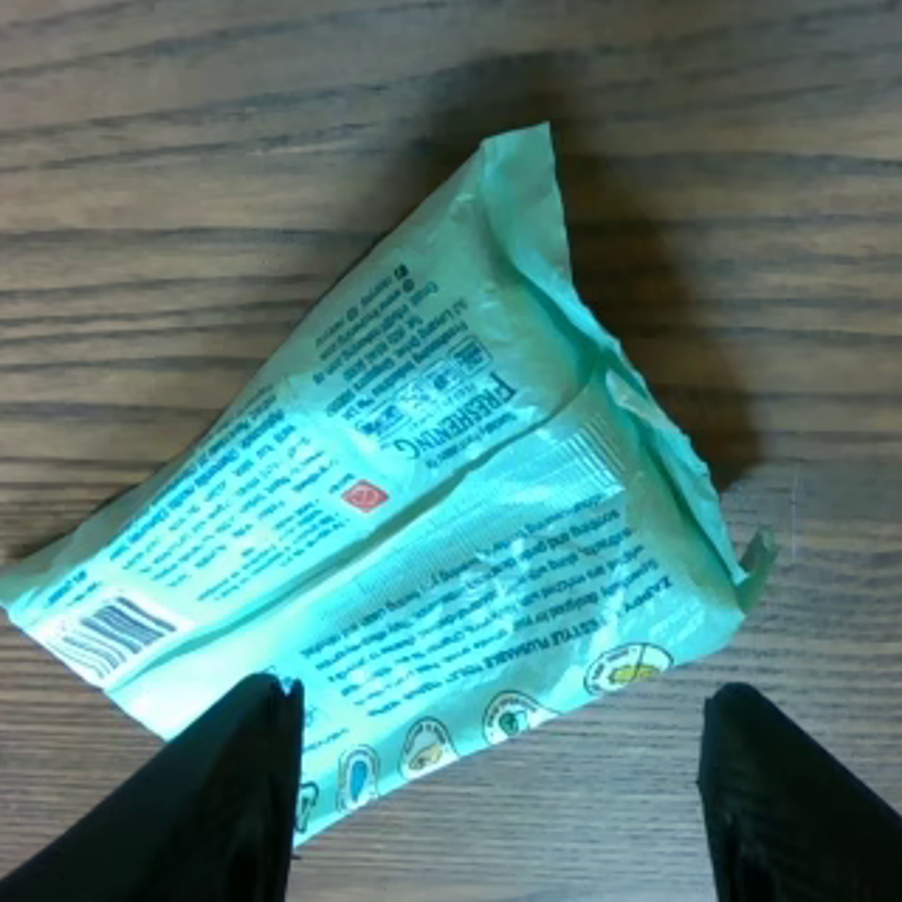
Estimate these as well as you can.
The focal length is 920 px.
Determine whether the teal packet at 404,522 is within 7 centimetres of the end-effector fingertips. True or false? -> true
